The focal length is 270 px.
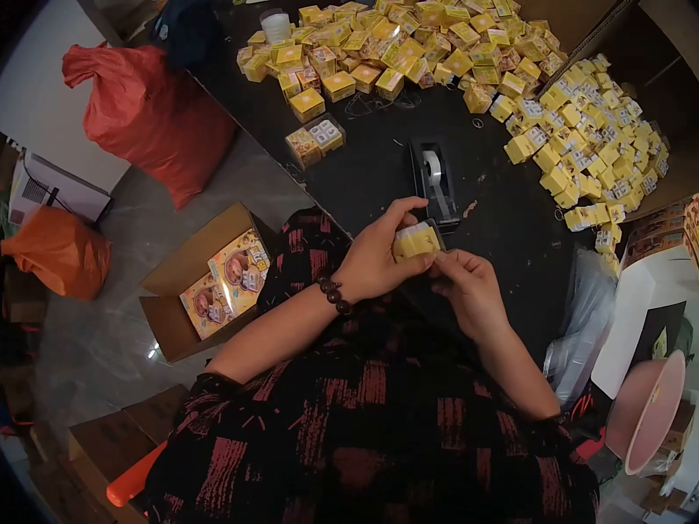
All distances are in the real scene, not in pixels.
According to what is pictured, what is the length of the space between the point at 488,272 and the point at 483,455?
0.679ft

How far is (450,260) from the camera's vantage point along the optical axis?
0.973 ft

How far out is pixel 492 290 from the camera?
278 millimetres

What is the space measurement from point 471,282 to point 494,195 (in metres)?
0.242

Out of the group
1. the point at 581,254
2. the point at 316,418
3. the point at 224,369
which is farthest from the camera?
the point at 581,254

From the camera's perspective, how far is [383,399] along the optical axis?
8.34 inches

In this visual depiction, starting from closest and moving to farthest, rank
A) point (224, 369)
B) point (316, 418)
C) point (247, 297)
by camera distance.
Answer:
point (316, 418) < point (224, 369) < point (247, 297)

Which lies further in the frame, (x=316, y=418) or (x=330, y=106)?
(x=330, y=106)

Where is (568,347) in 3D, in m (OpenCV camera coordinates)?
(0.404, 0.163, 0.359)

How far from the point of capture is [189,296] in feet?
2.632

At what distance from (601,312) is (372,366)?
1.584 feet

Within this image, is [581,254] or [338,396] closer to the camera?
[338,396]

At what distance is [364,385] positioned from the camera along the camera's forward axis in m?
0.222

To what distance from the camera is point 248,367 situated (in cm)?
28.6

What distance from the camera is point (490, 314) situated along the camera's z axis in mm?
269

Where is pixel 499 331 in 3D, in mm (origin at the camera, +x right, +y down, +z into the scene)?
(171, 80, 267)

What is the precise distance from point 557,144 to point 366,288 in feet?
1.532

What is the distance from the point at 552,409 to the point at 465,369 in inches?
6.77

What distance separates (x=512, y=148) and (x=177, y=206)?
129.5 cm

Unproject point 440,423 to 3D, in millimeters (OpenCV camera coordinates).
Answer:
(75, 138, 190)

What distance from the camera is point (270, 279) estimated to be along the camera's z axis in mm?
463

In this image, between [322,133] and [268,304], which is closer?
[322,133]

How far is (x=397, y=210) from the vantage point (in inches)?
11.98
